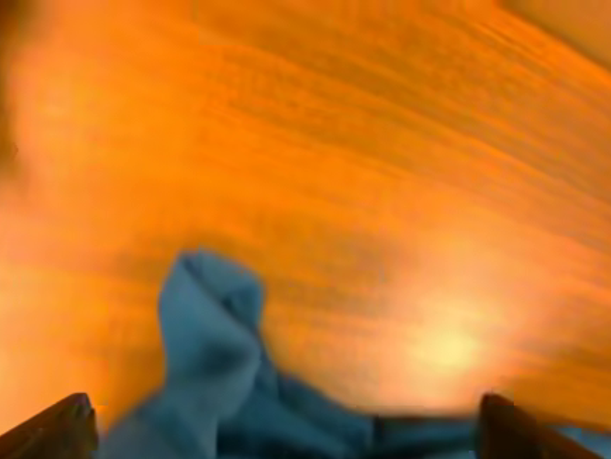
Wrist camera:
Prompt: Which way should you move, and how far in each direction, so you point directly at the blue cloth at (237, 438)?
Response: left: 0.030 m, then down: 0.140 m

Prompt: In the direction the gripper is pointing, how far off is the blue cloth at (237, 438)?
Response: 0.119 m

